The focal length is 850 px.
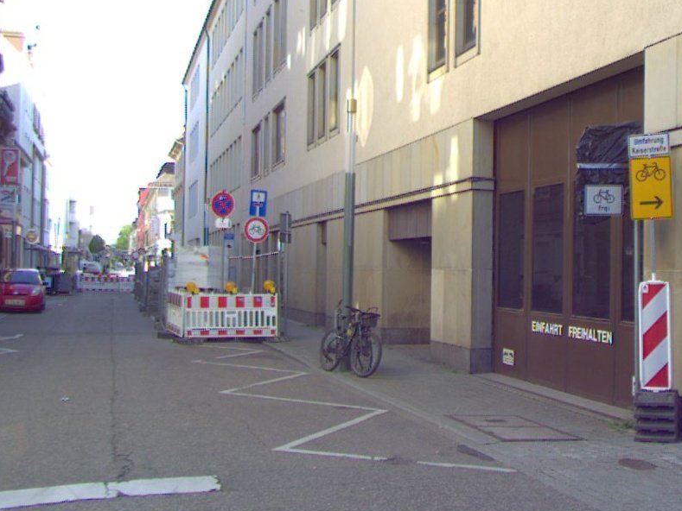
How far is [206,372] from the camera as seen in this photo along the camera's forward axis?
42.9 ft

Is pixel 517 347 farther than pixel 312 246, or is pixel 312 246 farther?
pixel 312 246

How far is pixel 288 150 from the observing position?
28.5m

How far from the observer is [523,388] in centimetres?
1152

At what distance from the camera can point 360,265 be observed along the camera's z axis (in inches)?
793

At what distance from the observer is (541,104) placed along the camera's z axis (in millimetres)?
12530

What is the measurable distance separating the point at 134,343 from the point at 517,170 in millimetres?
8977

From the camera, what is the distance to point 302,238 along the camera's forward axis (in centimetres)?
2641

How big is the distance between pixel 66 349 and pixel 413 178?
289 inches

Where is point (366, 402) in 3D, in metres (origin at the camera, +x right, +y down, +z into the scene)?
(0.32, 1.69, 10.22)

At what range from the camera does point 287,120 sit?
28.7 meters

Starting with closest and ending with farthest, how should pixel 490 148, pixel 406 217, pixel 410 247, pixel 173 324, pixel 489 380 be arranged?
pixel 489 380
pixel 490 148
pixel 406 217
pixel 410 247
pixel 173 324

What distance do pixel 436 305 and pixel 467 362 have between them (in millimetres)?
1576

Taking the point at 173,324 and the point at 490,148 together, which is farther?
the point at 173,324

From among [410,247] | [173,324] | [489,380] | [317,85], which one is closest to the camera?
[489,380]

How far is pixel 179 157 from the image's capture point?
251ft

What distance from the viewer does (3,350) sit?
16734 millimetres

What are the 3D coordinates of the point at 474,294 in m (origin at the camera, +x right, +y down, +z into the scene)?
(2.25, 0.63, 14.11)

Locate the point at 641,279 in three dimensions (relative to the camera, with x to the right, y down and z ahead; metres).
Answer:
(3.07, 0.23, 8.42)

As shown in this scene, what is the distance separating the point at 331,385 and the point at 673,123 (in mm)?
5619

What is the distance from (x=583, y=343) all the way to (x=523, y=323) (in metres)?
1.81

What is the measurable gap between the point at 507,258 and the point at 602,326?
3.73 meters

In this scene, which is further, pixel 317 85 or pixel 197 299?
pixel 317 85
